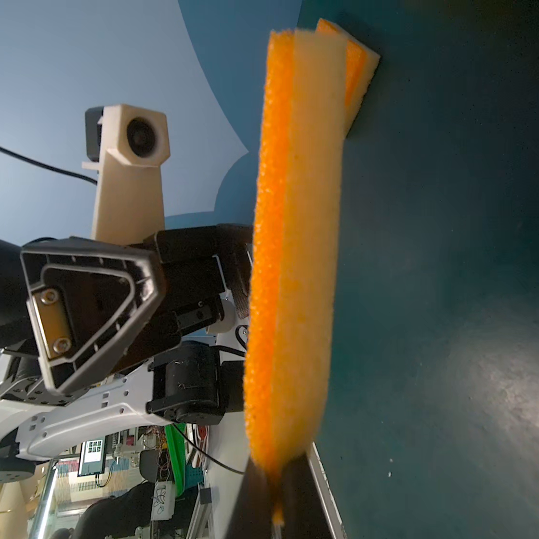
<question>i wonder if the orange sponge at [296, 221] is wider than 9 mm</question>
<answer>yep</answer>
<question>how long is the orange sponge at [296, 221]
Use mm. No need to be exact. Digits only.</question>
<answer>103</answer>
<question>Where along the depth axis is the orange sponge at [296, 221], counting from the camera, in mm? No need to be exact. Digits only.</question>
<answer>81</answer>
